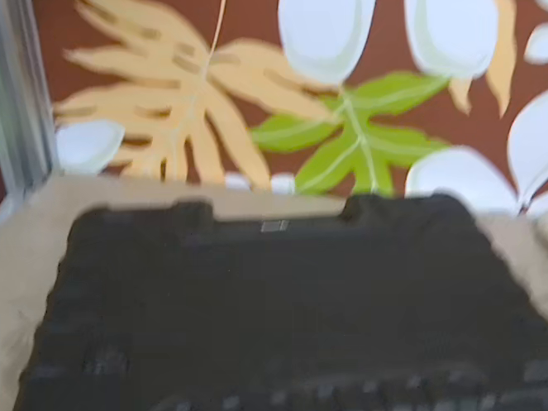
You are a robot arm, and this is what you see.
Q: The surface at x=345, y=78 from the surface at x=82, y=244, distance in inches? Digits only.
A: 10.4
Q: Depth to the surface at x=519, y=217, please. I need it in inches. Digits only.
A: 19.1
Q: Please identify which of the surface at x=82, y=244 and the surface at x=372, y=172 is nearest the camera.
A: surface at x=82, y=244
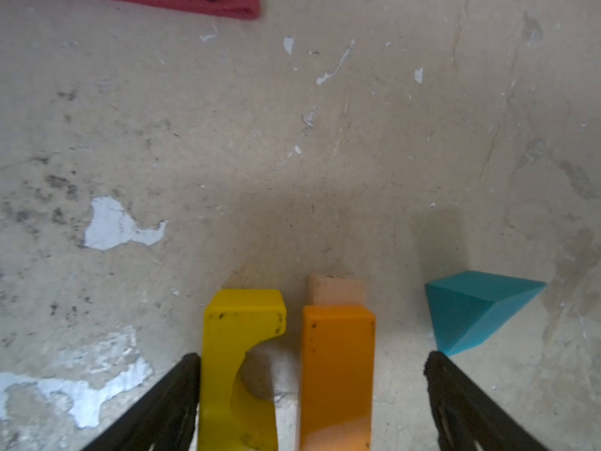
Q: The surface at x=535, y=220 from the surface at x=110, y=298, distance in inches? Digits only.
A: 9.0
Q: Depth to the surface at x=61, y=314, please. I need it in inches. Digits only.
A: 4.3
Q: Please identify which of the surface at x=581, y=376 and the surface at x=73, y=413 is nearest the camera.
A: surface at x=73, y=413
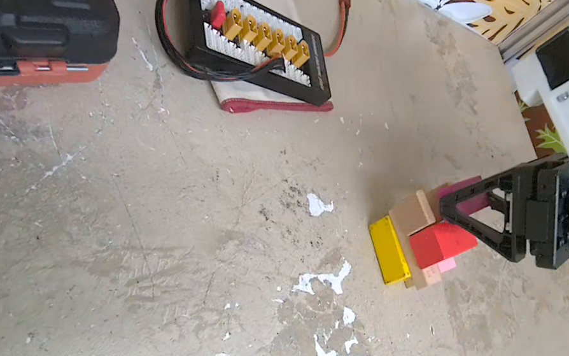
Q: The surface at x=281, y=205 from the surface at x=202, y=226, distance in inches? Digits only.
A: 3.0
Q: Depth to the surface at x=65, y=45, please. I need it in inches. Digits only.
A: 10.8
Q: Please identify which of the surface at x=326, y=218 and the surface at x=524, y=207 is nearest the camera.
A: surface at x=524, y=207
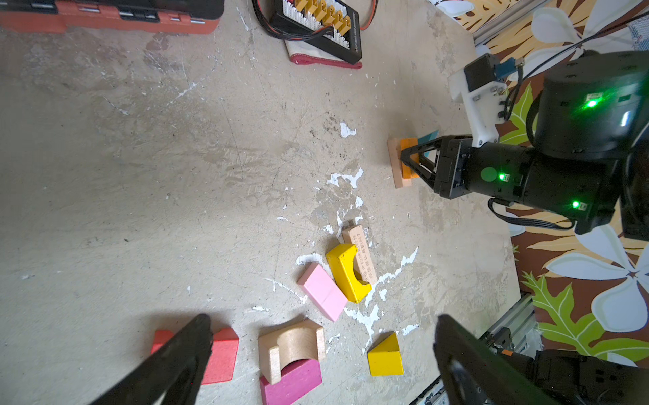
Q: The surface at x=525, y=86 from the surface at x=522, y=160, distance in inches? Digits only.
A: 23.9
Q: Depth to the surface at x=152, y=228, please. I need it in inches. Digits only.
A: 7.5
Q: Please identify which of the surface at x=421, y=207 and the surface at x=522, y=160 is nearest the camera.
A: surface at x=522, y=160
